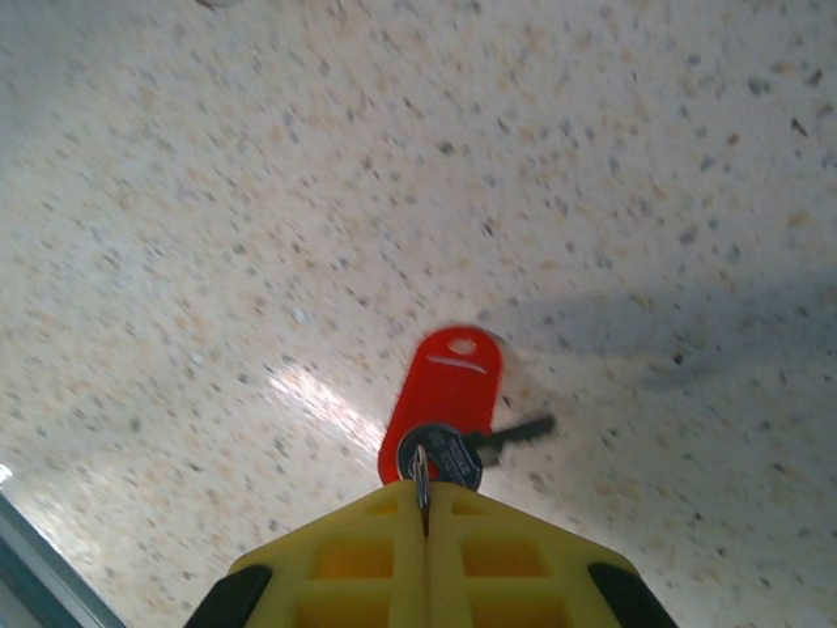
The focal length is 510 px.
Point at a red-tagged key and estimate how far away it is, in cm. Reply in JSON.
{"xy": [451, 382], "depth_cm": 11.9}
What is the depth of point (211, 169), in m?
0.161
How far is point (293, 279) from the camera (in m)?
0.150
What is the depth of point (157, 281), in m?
0.169
